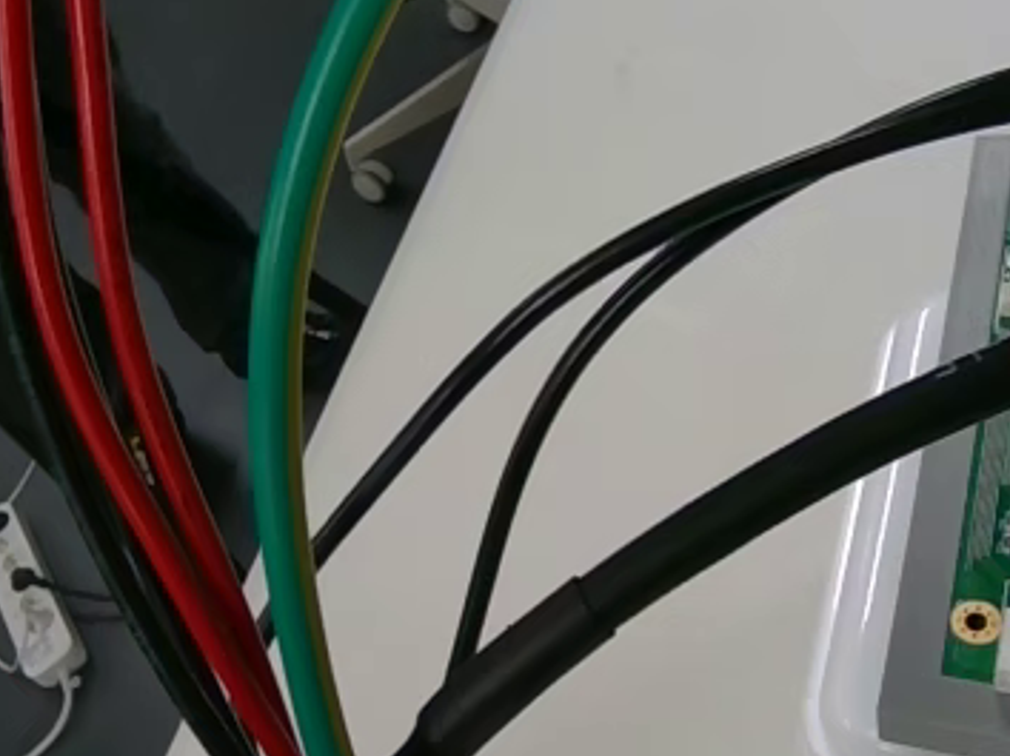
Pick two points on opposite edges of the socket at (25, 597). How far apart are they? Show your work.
Real span ≈ 6.7 cm
Endpoints: (0, 610), (46, 587)
Apparent span = √((46 - 0)² + (610 - 587)²) = 51 px
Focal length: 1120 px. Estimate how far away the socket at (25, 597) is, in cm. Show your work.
Depth = focal length · real span / apparent span = 1120 · 6.7 / 51 = 147.1 cm
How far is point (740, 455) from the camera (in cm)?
42.6
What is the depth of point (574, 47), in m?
0.590
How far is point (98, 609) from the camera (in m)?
1.478
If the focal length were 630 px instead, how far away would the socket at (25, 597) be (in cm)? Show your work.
Depth = focal length · real span / apparent span = 630 · 6.7 / 51 = 82.8 cm
